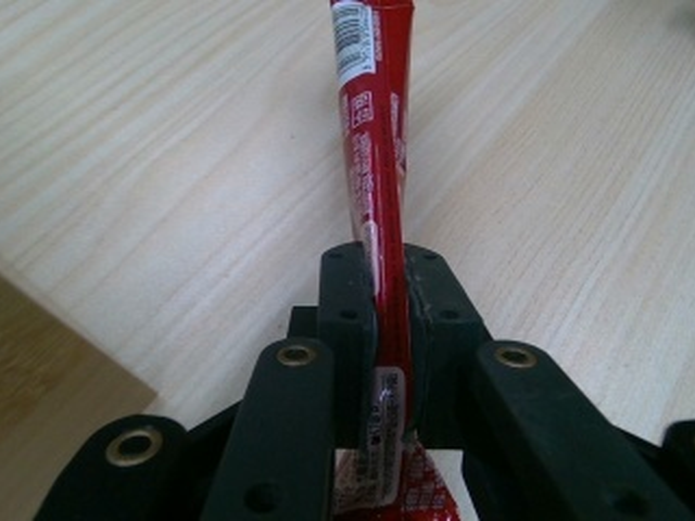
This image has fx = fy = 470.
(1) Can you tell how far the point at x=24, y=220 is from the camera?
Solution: 140 mm
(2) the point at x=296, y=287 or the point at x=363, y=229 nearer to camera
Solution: the point at x=363, y=229
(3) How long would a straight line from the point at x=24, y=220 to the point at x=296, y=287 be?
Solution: 86 mm
